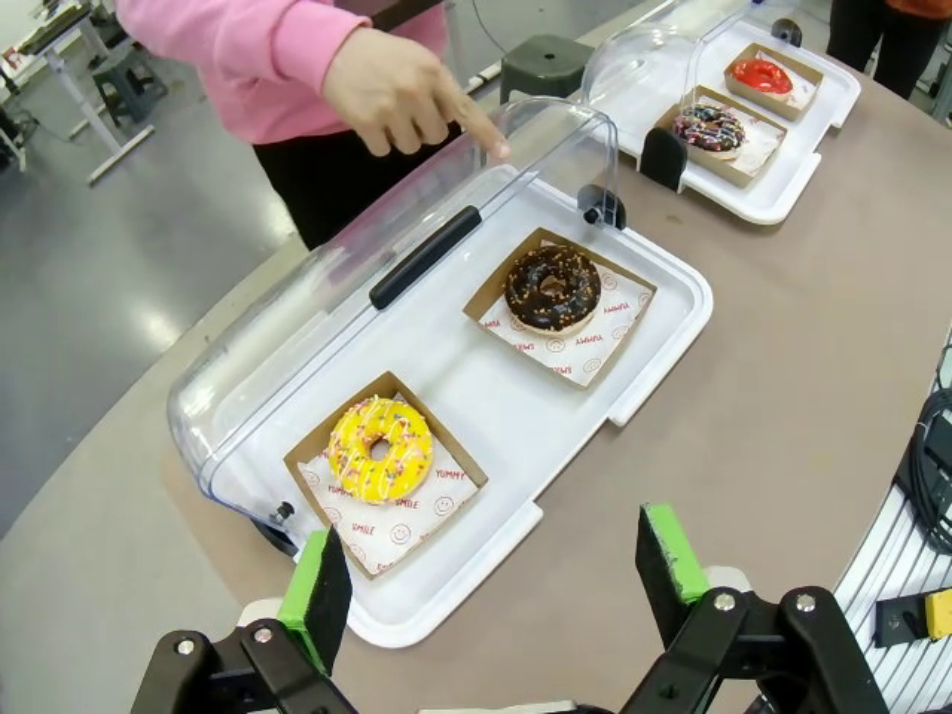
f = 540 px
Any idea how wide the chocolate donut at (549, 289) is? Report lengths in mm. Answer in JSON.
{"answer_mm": 91}
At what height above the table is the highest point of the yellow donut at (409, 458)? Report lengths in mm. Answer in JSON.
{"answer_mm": 40}
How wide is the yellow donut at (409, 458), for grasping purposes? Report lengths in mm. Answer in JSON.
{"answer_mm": 90}
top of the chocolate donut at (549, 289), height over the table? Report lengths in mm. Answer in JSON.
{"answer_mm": 42}
